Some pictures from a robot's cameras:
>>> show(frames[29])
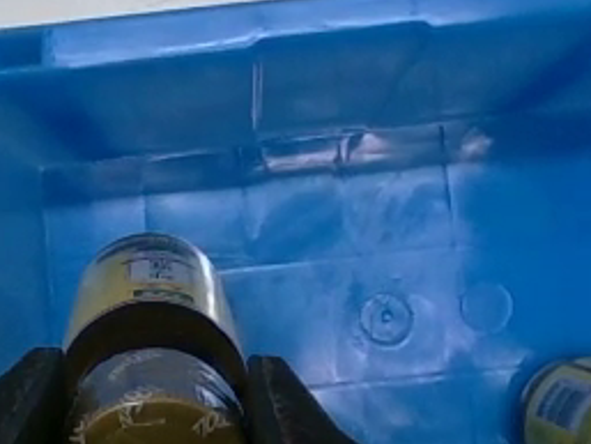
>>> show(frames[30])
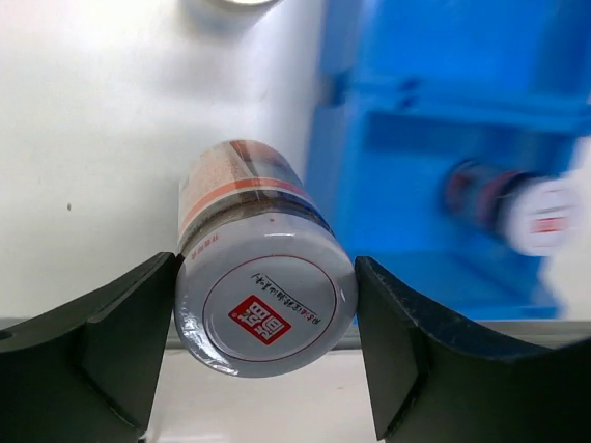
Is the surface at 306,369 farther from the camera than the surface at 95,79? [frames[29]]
yes

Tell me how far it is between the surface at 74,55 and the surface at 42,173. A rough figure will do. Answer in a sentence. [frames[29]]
The surface at 74,55 and the surface at 42,173 are 0.11 metres apart.

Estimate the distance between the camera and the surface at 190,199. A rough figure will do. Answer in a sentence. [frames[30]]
From the lens, the surface at 190,199 is about 0.16 metres away.

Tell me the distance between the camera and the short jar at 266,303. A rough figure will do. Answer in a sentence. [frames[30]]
Along the camera's viewing axis, the short jar at 266,303 is 0.13 metres out.

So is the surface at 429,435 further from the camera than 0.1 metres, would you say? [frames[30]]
no

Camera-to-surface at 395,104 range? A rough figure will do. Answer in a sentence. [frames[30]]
The surface at 395,104 appears at a camera distance of 0.24 metres.

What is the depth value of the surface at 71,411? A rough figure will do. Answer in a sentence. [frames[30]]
The surface at 71,411 has a depth from the camera of 0.07 metres.

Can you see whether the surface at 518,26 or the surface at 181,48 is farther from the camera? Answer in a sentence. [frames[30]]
Of the two, the surface at 518,26 and the surface at 181,48, the farther is the surface at 518,26.

